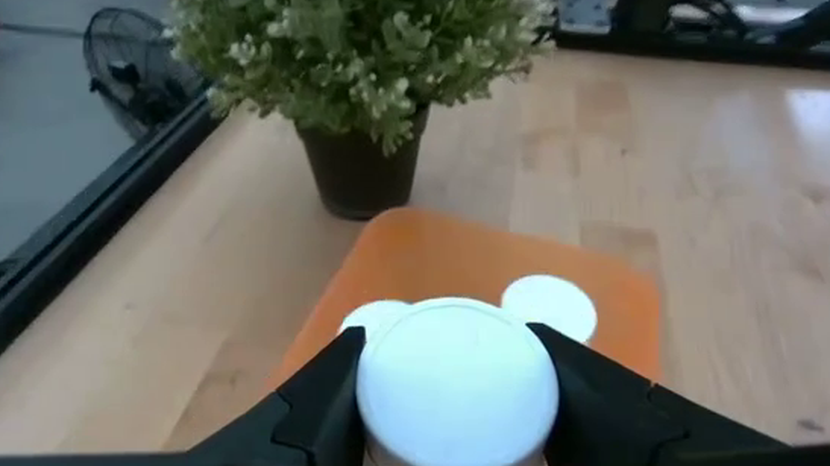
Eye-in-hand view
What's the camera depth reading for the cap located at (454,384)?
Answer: Approx. 8.7 cm.
